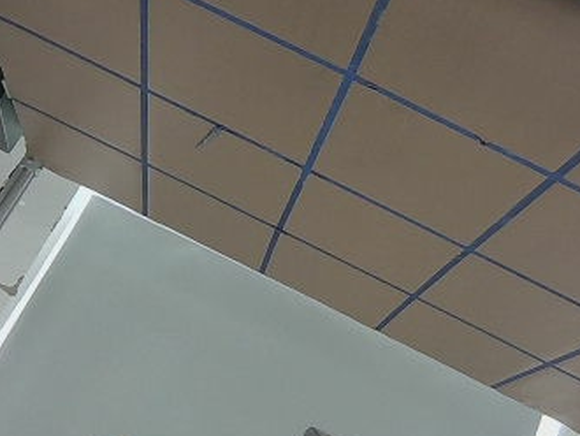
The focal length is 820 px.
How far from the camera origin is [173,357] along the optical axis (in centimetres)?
253.5

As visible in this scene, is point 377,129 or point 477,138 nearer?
point 477,138

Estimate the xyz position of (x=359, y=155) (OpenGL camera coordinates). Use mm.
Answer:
(83, 75, -987)

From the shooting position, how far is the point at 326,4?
2.540 ft

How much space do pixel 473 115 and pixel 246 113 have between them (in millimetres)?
305

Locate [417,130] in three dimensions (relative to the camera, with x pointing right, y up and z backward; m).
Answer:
(0.138, 0.094, -0.889)

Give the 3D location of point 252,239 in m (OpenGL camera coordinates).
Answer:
(-0.064, -0.037, -1.386)

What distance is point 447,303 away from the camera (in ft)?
4.145

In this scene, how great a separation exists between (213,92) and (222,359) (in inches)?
65.22

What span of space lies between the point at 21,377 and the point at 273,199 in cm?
158.4

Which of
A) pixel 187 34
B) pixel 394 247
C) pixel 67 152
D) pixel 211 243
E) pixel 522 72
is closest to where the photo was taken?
pixel 522 72

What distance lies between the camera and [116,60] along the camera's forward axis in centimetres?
104.0

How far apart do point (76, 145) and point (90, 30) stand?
37.5 centimetres

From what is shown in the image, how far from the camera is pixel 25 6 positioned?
1023 millimetres

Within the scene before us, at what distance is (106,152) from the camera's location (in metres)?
1.319

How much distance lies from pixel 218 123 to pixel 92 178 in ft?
1.518

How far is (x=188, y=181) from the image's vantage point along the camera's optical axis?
4.202 feet

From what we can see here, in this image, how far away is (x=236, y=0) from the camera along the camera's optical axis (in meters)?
0.828

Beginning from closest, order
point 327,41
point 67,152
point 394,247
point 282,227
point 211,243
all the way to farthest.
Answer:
point 327,41, point 394,247, point 282,227, point 67,152, point 211,243

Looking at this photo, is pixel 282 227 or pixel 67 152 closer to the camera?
pixel 282 227

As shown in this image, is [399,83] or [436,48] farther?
[399,83]

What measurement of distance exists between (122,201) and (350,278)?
45.6 cm

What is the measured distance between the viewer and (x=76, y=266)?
259.0 cm
